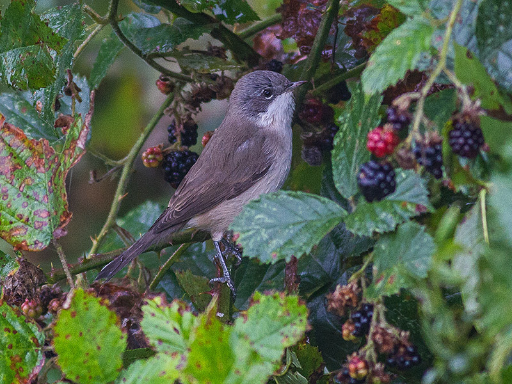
- How long is the bird at (228, 168), as best you can tell? A rough figure will do.
- 14 centimeters
- How far away from the viewer does the bird at (228, 168) sit? A rough figure will do.
- 44 centimeters
- Does the bird at (228, 168) measure less than 7 centimeters from side to side? Answer yes or no.
- Yes
